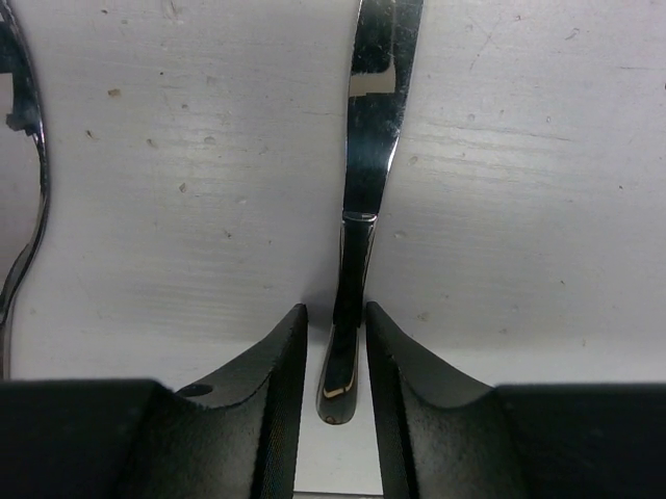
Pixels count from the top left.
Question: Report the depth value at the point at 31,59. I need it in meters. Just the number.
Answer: 0.108

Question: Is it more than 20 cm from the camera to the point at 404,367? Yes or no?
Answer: no

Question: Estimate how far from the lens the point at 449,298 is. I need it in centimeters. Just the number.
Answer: 14.5

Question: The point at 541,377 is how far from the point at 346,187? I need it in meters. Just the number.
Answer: 0.113

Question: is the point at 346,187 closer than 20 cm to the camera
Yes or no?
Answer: yes

